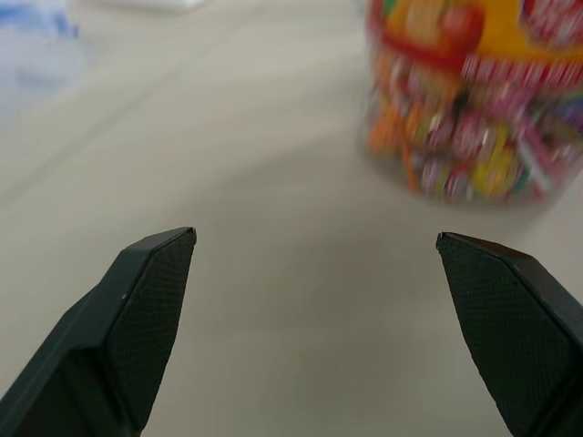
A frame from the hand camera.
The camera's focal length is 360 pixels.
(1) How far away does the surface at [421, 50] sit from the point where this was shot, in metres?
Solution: 0.161 m
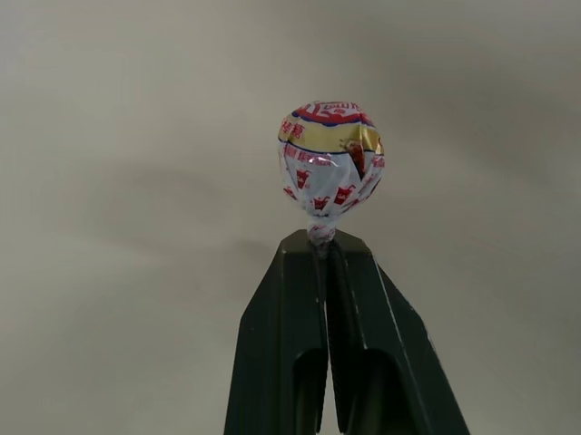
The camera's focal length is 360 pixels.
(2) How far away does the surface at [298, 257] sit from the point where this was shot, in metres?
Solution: 0.077 m
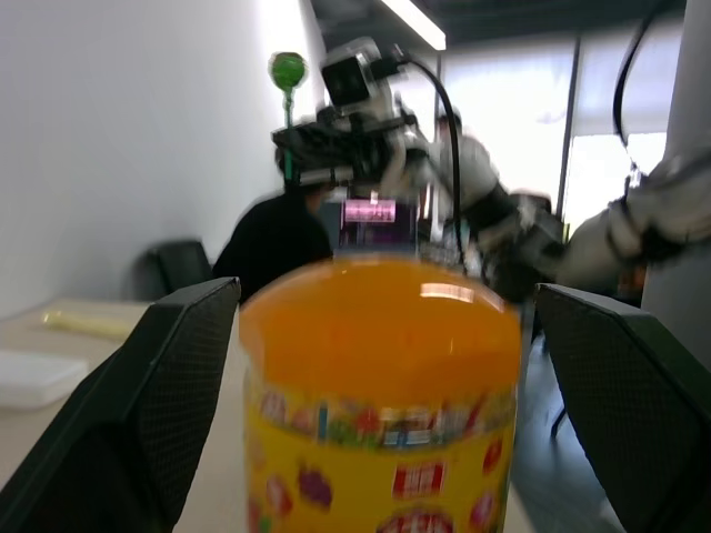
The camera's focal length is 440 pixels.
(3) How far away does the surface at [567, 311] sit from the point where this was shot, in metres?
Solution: 0.090 m
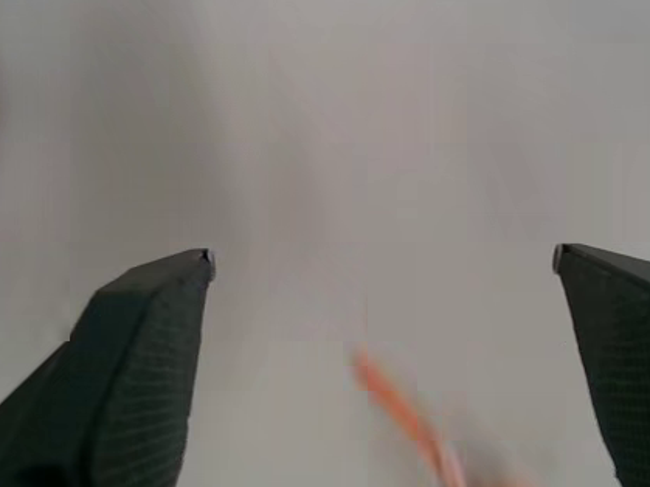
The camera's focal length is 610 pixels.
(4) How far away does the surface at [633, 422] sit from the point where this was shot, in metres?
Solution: 0.077 m
